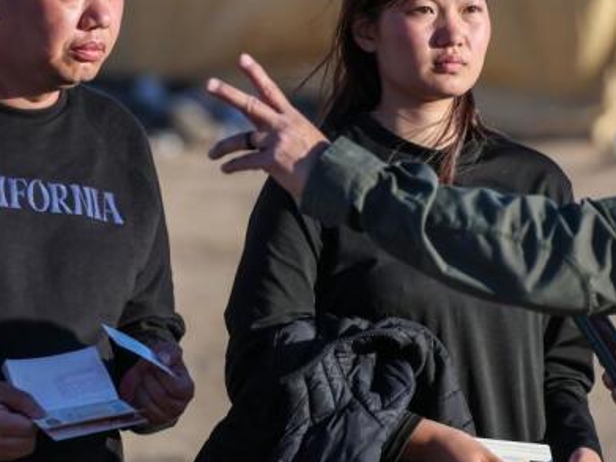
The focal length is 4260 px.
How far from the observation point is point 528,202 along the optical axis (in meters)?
5.91

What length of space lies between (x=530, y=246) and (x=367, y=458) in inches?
37.7

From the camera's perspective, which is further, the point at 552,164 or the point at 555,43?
the point at 555,43

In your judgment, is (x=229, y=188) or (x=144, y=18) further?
(x=144, y=18)

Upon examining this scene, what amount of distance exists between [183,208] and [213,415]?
986 centimetres

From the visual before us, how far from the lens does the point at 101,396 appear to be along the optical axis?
21.8 ft

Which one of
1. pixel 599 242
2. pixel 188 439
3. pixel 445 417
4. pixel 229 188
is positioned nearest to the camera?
pixel 599 242

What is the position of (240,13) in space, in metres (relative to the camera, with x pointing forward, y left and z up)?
(35.57, 0.57, 1.82)

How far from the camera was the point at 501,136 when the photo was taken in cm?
756

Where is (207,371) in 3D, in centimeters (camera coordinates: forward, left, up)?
(1951, 46, -64)

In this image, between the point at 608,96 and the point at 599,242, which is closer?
the point at 599,242

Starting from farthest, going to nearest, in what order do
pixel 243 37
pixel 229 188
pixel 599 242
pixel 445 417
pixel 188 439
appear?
pixel 243 37, pixel 229 188, pixel 188 439, pixel 445 417, pixel 599 242

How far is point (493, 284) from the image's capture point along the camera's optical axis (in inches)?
229

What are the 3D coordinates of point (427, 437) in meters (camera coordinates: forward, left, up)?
(6.81, -0.19, -0.33)

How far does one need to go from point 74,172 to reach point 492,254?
141 cm

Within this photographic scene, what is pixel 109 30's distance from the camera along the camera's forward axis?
7.02 m

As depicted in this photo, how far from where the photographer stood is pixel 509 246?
19.0ft

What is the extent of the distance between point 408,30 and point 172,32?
96.5 feet

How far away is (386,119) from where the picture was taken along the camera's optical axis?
7413mm

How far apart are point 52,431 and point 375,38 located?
1.30 meters

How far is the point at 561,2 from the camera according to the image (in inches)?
1284

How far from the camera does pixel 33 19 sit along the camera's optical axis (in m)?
6.90

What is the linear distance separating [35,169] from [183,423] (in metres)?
10.8
